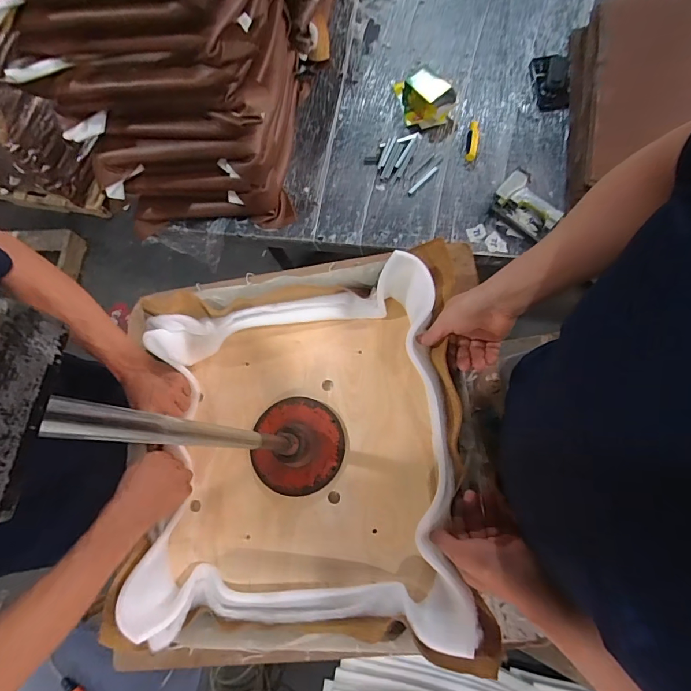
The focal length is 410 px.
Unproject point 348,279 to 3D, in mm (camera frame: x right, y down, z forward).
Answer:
(5, -109, 680)

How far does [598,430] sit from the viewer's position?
1.634 ft

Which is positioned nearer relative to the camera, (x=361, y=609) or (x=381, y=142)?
(x=361, y=609)

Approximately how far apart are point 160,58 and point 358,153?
547mm

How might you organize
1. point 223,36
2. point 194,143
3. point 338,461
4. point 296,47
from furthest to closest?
1. point 296,47
2. point 194,143
3. point 223,36
4. point 338,461

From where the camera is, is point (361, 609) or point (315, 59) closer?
point (361, 609)

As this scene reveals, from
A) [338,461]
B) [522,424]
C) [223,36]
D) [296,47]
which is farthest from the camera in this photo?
[296,47]

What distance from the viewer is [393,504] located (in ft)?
1.993

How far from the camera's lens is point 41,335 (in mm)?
151

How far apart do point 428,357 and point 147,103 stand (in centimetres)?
80.7

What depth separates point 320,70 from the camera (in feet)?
4.090

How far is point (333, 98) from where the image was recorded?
125.0cm

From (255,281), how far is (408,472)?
1.437 ft

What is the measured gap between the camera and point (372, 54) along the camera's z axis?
48.59 inches

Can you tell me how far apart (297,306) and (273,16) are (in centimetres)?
81.7

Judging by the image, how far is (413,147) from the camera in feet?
3.706

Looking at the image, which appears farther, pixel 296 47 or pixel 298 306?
pixel 296 47

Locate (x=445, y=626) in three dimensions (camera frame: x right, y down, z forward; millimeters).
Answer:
(121, 342, 503)

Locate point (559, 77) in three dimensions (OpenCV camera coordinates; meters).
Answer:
(0.569, -0.713, 1.098)

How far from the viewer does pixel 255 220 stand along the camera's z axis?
1144mm

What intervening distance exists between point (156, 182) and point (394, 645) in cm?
112.4

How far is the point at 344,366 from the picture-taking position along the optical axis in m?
0.670

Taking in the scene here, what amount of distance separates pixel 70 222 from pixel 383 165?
2060 mm
